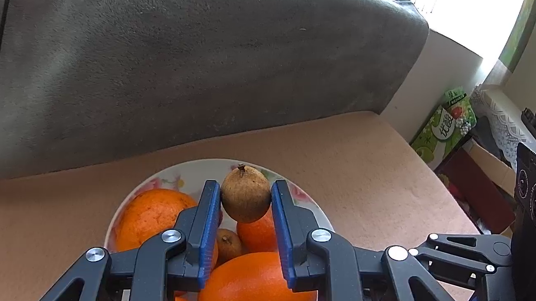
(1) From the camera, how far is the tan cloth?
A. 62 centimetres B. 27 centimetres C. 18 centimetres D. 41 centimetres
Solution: B
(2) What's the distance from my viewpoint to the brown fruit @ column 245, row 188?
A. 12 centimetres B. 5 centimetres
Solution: A
